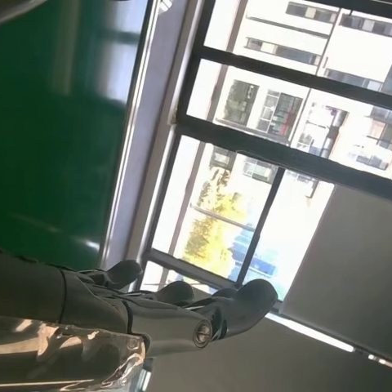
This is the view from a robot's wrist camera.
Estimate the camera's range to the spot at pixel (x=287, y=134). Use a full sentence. The camera is separated from the spot at pixel (x=287, y=134) by 2.86 m.
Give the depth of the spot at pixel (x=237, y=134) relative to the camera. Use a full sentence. In camera coordinates, the spot at pixel (x=237, y=134) has a depth of 2.90 m.
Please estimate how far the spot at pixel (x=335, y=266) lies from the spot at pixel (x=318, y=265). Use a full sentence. The actual distance between the spot at pixel (x=335, y=266) and the spot at pixel (x=318, y=265) is close to 0.13 m.
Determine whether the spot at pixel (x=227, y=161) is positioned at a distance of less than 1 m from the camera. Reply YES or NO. NO
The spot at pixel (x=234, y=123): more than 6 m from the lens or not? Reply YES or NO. NO
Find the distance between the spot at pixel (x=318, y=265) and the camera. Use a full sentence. As far as I can tell, the spot at pixel (x=318, y=265) is 2.88 m from the camera.
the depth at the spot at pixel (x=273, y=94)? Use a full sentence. In camera coordinates, the spot at pixel (x=273, y=94) has a depth of 2.83 m.
